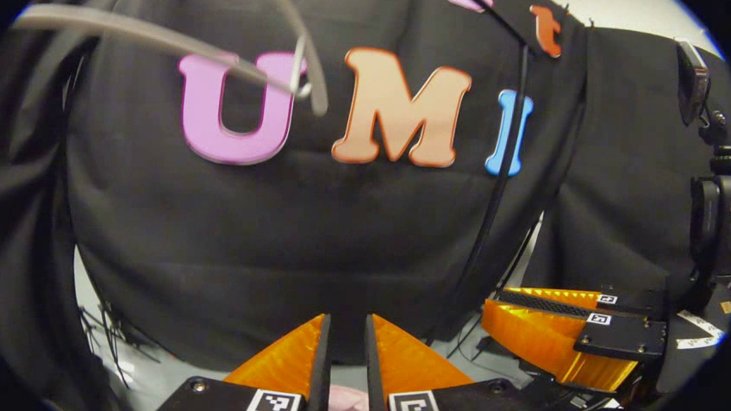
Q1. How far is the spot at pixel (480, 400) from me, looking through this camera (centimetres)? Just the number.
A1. 5.8

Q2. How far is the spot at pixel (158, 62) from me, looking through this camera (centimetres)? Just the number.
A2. 40.9

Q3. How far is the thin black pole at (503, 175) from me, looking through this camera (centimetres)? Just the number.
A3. 37.8

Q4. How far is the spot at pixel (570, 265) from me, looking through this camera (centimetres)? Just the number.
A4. 72.5

